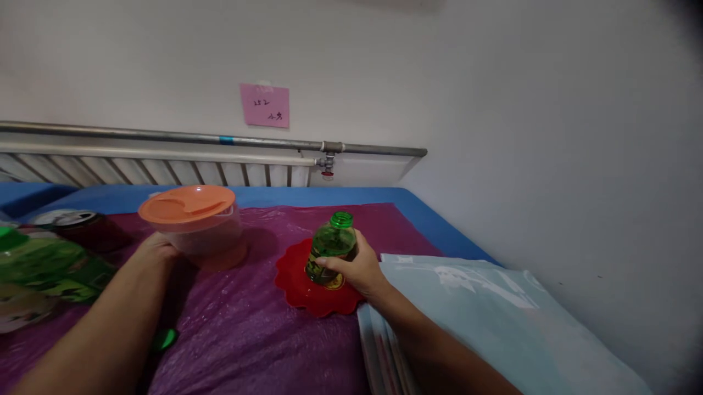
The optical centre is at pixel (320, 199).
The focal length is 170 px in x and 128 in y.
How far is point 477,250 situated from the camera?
46.6cm

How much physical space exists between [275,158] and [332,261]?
0.535 m

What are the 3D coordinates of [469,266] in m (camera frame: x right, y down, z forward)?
(0.328, 0.196, 0.381)

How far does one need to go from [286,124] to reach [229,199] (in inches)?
18.76

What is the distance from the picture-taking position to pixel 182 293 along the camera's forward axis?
1.029ft

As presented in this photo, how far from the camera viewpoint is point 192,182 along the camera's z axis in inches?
27.23

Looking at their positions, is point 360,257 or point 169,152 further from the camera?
point 169,152

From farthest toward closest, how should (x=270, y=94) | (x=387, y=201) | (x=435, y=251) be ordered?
(x=387, y=201) > (x=270, y=94) > (x=435, y=251)

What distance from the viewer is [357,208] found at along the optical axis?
2.033ft

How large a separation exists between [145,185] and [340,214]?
2.859ft

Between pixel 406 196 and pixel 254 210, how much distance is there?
630 millimetres

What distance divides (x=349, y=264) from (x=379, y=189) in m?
0.642

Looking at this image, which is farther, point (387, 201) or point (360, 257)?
point (387, 201)

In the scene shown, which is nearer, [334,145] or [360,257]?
[360,257]

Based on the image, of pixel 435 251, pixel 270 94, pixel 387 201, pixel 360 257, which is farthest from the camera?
pixel 387 201

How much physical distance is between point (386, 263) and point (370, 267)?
16.7 centimetres

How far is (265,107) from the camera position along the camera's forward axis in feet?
1.816

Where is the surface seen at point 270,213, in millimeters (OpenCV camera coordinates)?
(-153, 58, 541)

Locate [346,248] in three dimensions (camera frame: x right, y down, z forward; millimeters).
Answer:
(38, 95, 251)

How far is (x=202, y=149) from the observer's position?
0.574 metres

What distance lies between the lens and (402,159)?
0.772 meters

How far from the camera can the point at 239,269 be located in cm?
37.0

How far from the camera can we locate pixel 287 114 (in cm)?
57.9
